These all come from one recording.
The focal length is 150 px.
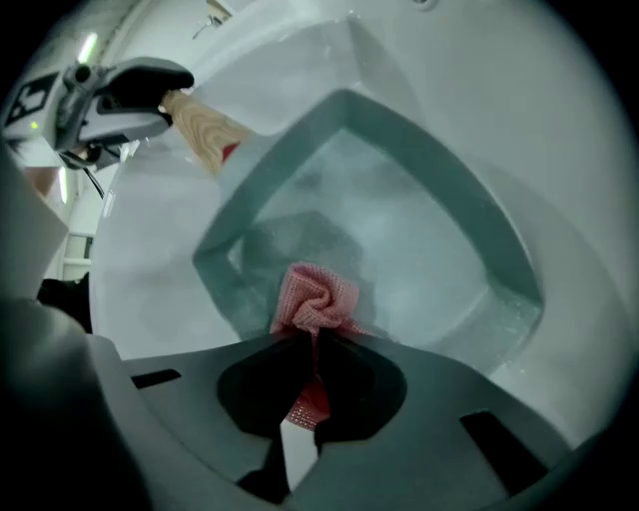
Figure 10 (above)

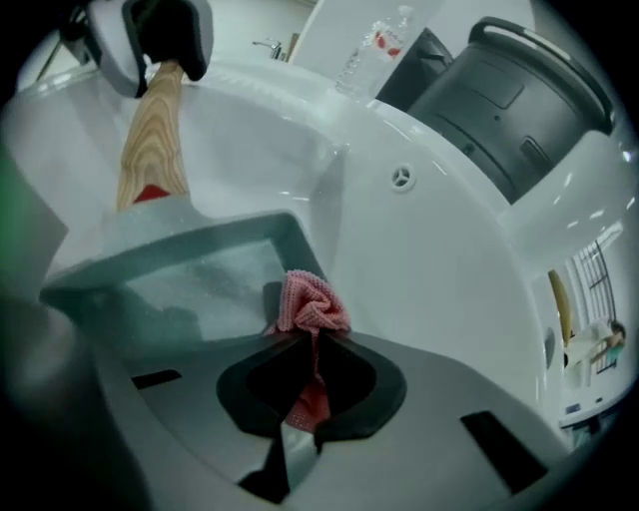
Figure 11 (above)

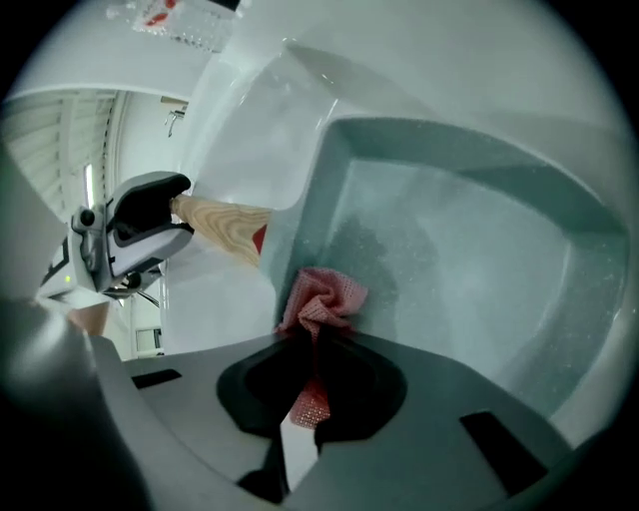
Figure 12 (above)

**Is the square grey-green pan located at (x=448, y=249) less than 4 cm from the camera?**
no

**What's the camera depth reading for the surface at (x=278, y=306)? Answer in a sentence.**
The picture puts the surface at (x=278, y=306) at a depth of 9.9 cm.

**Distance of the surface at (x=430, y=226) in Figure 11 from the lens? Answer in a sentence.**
Judging by eye, the surface at (x=430, y=226) in Figure 11 is 9.0 cm from the camera.

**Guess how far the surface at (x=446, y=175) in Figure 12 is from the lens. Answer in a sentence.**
Seen from the camera, the surface at (x=446, y=175) in Figure 12 lies at a depth of 7.0 cm.

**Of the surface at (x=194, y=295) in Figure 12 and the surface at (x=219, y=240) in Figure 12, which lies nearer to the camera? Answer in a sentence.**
Comparing the surface at (x=194, y=295) in Figure 12 with the surface at (x=219, y=240) in Figure 12, the nearer to the camera is the surface at (x=219, y=240) in Figure 12.

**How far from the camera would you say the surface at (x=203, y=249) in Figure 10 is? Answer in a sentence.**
The surface at (x=203, y=249) in Figure 10 lies at roughly 9.5 cm from the camera.

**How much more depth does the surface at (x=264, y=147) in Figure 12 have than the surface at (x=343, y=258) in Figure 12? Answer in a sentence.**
The extra depth of the surface at (x=264, y=147) in Figure 12 over the surface at (x=343, y=258) in Figure 12 is 3.9 cm.

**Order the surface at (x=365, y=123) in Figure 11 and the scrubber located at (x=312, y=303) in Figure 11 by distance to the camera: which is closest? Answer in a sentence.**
Of the two, the surface at (x=365, y=123) in Figure 11 and the scrubber located at (x=312, y=303) in Figure 11, the one nearest the camera is the scrubber located at (x=312, y=303) in Figure 11.

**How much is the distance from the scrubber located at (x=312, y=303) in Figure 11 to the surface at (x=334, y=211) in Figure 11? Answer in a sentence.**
The direct distance between the scrubber located at (x=312, y=303) in Figure 11 and the surface at (x=334, y=211) in Figure 11 works out to 11.1 cm.

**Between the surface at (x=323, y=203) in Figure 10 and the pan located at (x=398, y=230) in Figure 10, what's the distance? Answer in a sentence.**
The surface at (x=323, y=203) in Figure 10 and the pan located at (x=398, y=230) in Figure 10 are 5.7 cm apart.

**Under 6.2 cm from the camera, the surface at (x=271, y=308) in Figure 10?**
no

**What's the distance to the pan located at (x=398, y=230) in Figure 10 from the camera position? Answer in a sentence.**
The pan located at (x=398, y=230) in Figure 10 lies at roughly 9.7 cm from the camera.

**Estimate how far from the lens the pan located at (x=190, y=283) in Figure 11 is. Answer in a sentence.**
The camera sees the pan located at (x=190, y=283) in Figure 11 at a depth of 7.8 cm.

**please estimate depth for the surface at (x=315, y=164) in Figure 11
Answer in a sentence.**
Along the camera's viewing axis, the surface at (x=315, y=164) in Figure 11 is 17.4 cm out.

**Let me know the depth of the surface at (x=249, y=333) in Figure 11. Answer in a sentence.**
From the lens, the surface at (x=249, y=333) in Figure 11 is about 9.0 cm away.

